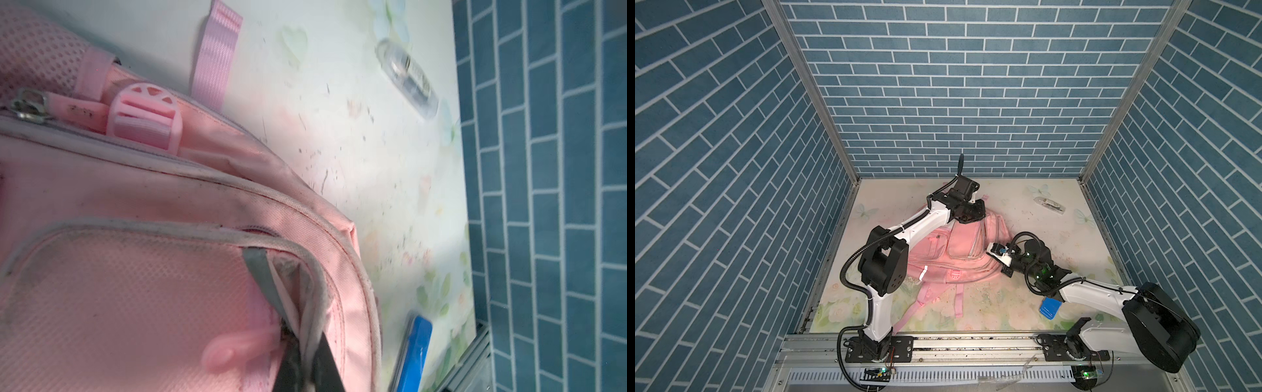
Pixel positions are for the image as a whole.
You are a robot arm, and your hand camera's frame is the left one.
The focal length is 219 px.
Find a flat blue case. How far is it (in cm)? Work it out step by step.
Position in the image: (416, 350)
Opposite edges: (400, 352), (426, 358)
Size in pixels = √((426 − 400)² + (358 − 352)²) = 27 px
Real size ≈ 4.5 cm
Depth = focal length × real size / size in pixels = 219 × 4.5 / 27 = 36.5 cm
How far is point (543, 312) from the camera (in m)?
0.466
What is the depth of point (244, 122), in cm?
21.5
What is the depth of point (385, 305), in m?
0.338
